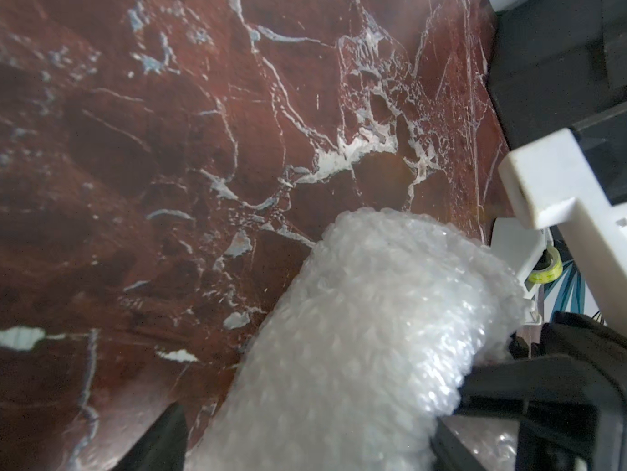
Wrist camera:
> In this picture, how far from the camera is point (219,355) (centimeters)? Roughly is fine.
13
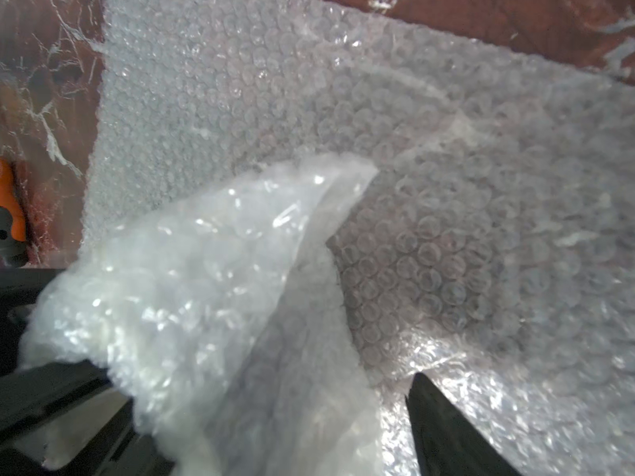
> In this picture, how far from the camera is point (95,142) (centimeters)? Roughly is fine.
22
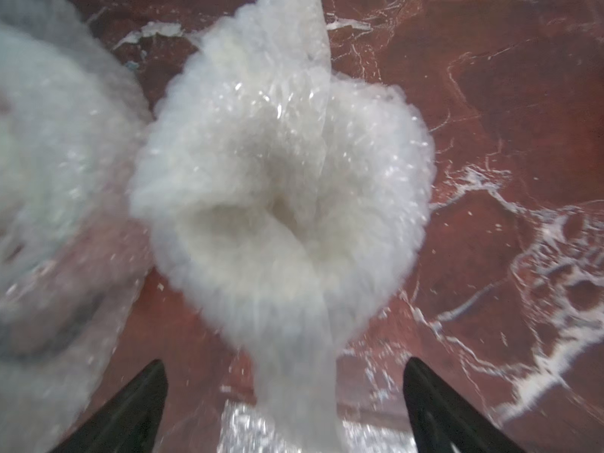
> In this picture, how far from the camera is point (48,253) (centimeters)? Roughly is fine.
9
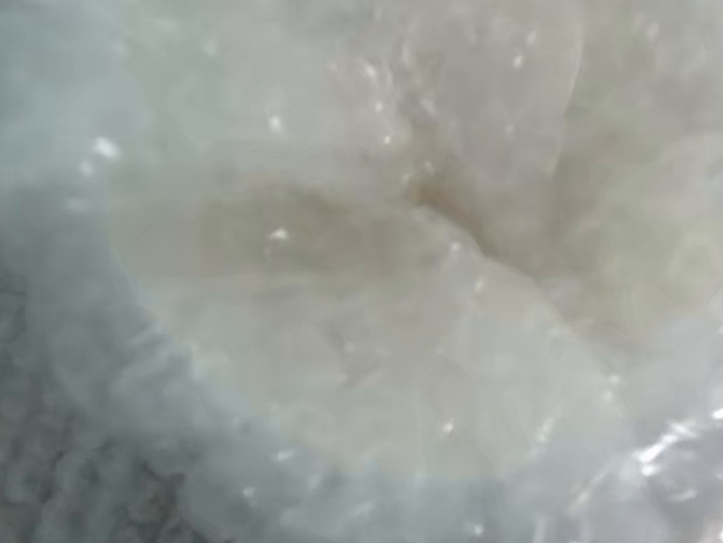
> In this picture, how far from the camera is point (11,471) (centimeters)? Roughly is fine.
16
